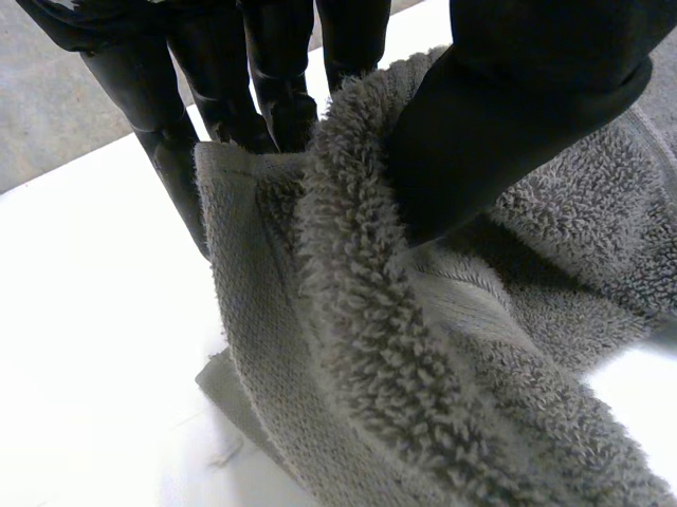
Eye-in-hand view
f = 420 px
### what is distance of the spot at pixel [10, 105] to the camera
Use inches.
About 21.5 in

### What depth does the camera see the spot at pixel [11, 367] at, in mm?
About 275 mm

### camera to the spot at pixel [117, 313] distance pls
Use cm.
About 28.5 cm

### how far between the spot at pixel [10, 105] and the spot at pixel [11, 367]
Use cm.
About 44.5 cm

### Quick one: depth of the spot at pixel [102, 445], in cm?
About 20.6 cm

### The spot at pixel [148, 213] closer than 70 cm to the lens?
Yes

